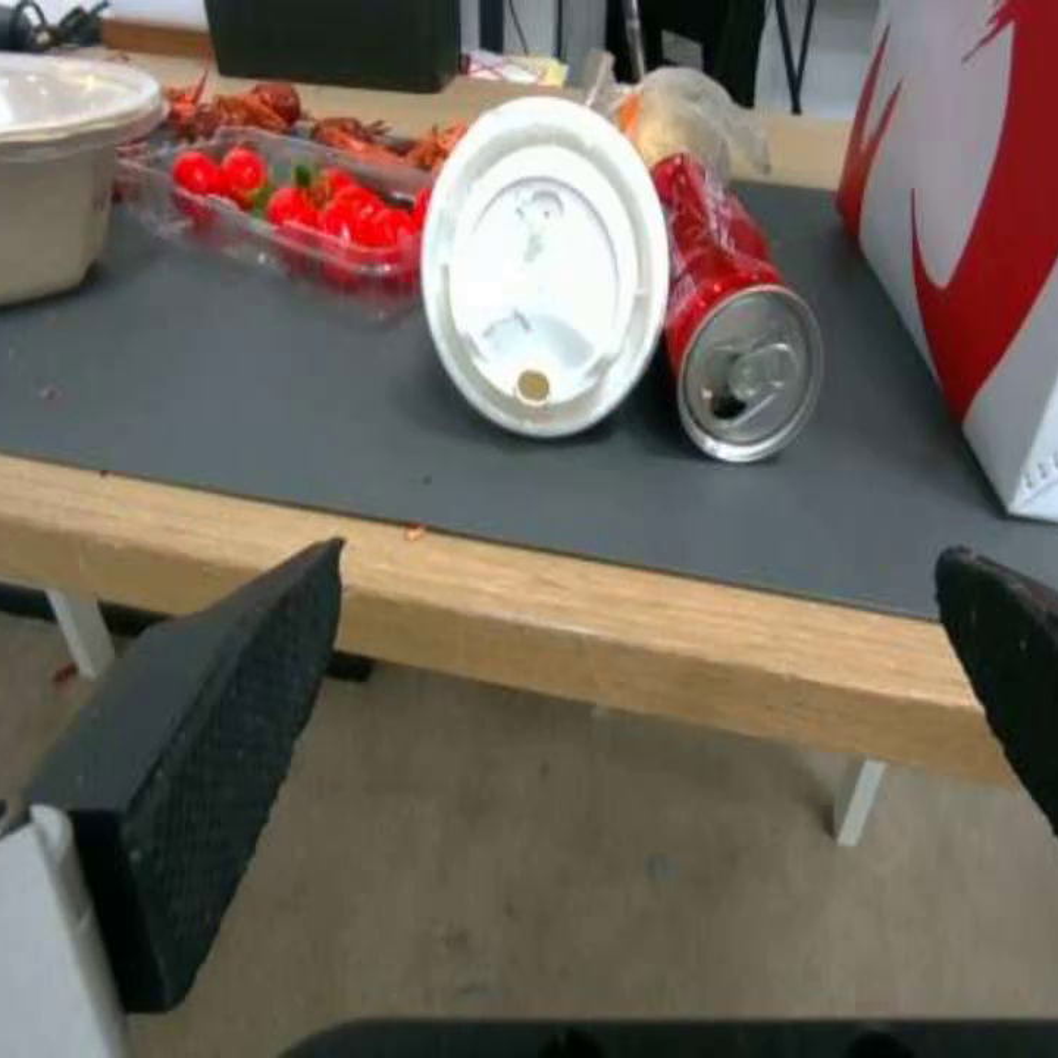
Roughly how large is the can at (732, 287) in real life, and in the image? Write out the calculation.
Physical size ≈ 12.9 cm
Edge pixels: (709, 172), (766, 457)
Size in the image = √((766 − 709)² + (457 − 172)²) = 291 px
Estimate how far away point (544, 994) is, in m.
0.938
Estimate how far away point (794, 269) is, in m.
0.418
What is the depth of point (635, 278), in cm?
25.3
